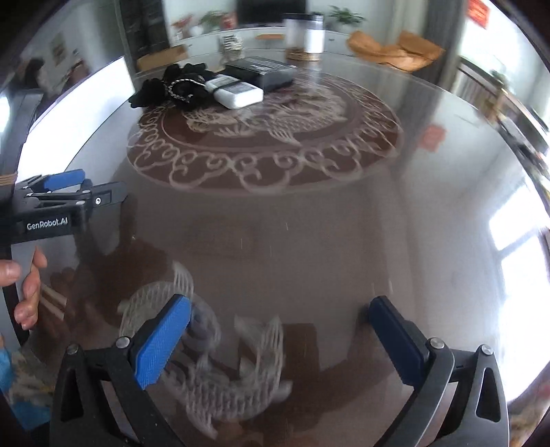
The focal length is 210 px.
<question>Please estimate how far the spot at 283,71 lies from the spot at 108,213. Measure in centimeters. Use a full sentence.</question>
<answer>A string stretched from the spot at 283,71 to the spot at 108,213 would measure 26.1 centimetres.</answer>
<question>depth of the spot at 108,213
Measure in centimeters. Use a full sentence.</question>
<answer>The distance between the lens and the spot at 108,213 is 14.4 centimetres.</answer>
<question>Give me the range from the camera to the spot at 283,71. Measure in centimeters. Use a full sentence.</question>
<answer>The z-distance from the camera to the spot at 283,71 is 21.5 centimetres.</answer>
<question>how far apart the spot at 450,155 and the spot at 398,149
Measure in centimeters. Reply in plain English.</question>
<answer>Straight-line distance, the spot at 450,155 to the spot at 398,149: 9.4 centimetres.</answer>
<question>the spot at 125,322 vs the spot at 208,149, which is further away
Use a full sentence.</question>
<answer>Of the two, the spot at 125,322 and the spot at 208,149, the farther is the spot at 208,149.</answer>
